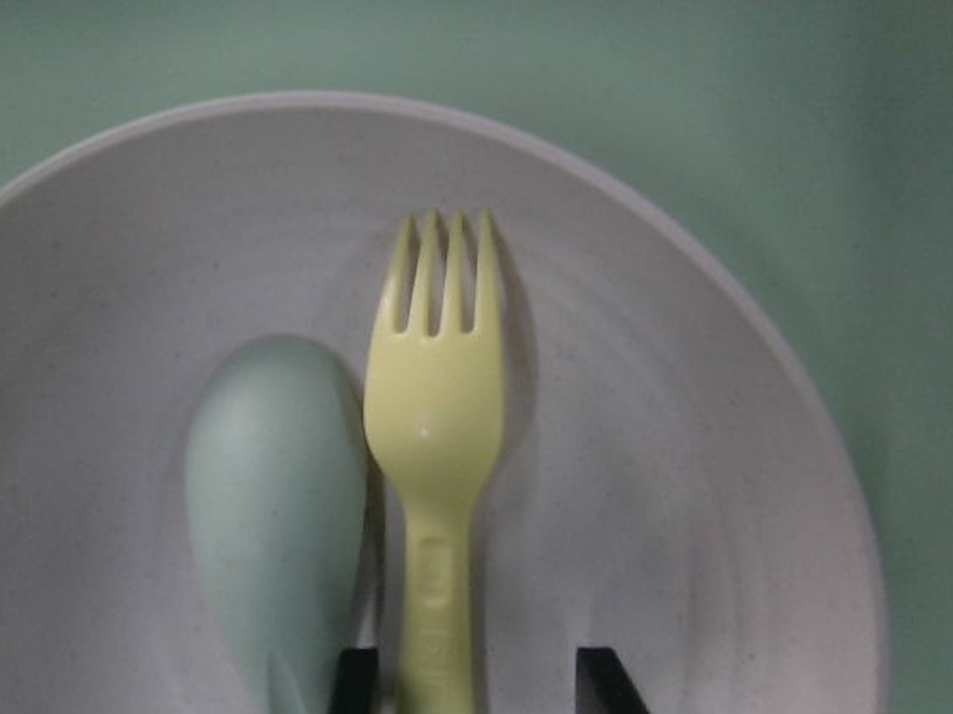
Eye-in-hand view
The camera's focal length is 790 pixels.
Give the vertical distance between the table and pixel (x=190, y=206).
16 mm

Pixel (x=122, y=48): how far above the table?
0 mm

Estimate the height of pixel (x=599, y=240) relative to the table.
21 mm

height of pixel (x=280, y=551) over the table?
23 mm

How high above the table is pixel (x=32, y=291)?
17 mm

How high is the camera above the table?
162 mm

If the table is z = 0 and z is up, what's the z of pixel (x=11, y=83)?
0 mm

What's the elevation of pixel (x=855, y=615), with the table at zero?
25 mm

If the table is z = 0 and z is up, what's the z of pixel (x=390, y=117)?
28 mm

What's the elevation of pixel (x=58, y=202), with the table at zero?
25 mm

